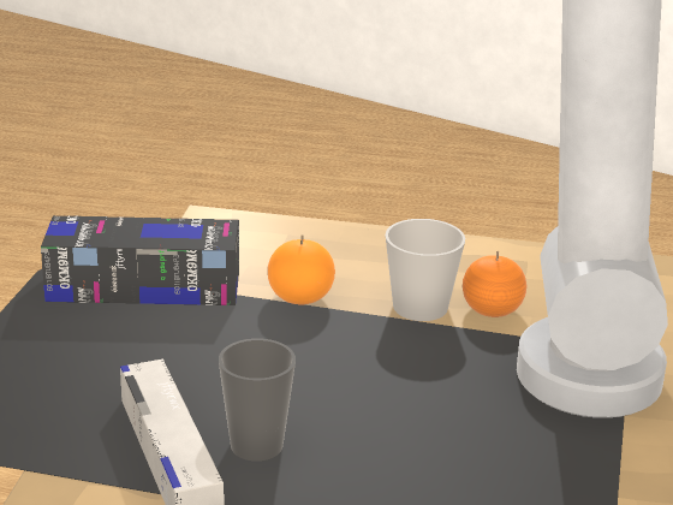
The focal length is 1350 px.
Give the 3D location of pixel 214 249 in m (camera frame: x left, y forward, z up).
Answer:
(0.124, 1.380, 0.003)

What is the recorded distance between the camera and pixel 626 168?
1.16 metres

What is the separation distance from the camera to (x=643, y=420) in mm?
1252

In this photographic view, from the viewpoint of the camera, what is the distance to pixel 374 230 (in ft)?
5.17

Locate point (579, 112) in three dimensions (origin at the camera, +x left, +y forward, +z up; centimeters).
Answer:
(-20.7, 115.0, 11.9)

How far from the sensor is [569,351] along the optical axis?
123.0 cm

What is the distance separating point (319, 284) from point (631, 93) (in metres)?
0.40

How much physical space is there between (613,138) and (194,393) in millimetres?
450

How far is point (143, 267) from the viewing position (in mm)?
1388

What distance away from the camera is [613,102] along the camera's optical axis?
44.60 inches

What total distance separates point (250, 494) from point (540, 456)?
0.855ft

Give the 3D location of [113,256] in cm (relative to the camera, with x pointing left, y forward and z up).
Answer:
(22.8, 138.2, -0.4)

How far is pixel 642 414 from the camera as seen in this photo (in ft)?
4.13

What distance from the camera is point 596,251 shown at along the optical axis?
120.0cm

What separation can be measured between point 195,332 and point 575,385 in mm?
384

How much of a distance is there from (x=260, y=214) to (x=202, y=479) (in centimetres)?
55.9

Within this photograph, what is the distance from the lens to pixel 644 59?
112.1 cm
